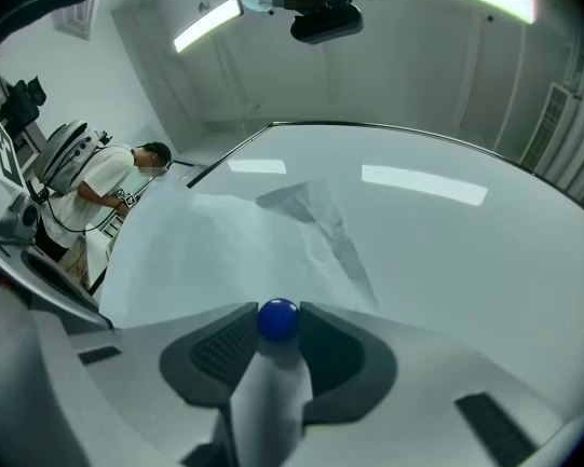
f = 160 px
[request] depth from camera for point 203,186
1. 0.42 m
2. 0.06 m
3. 0.22 m
4. 0.12 m
[reply] 3.
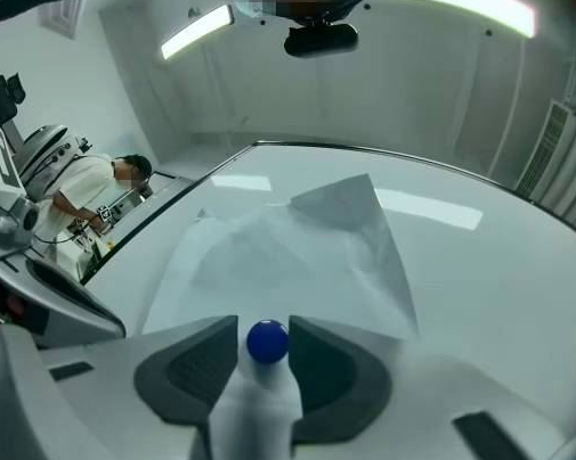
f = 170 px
[request] depth from camera for point 172,105
1. 2.54 m
2. 1.33 m
[reply] 1.
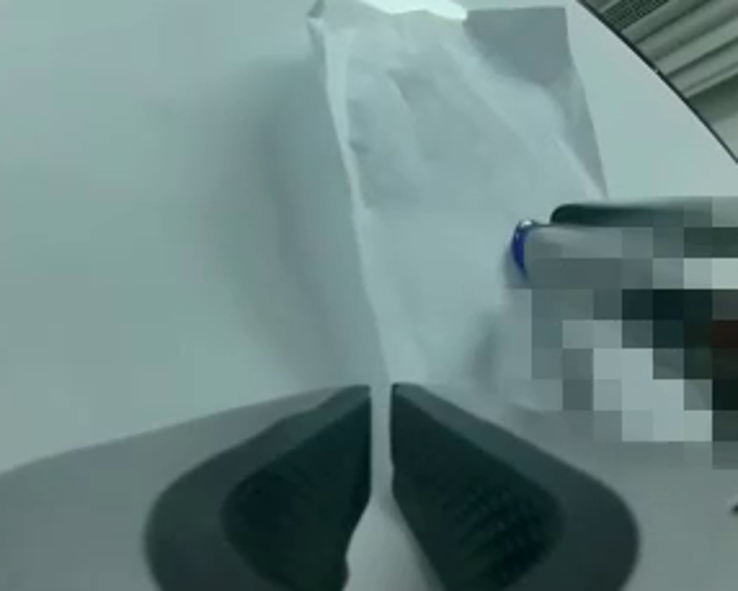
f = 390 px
[request] depth from camera for point 125,329
1. 0.58 m
2. 0.10 m
3. 0.32 m
4. 0.18 m
[reply] 2.
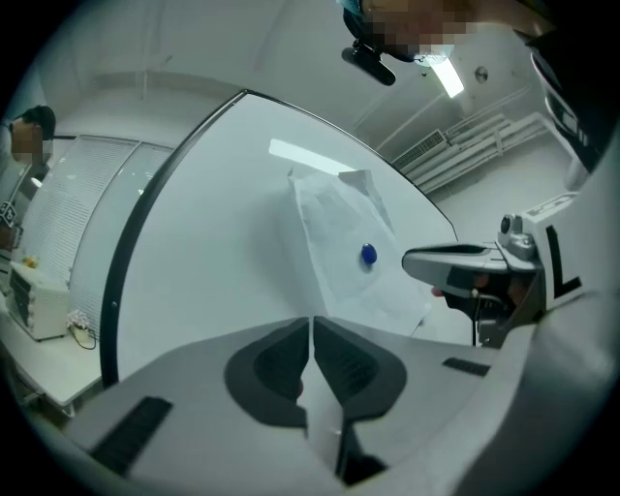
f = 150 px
[request] depth from camera for point 337,124
1. 2.44 m
2. 1.08 m
3. 1.62 m
[reply] 3.
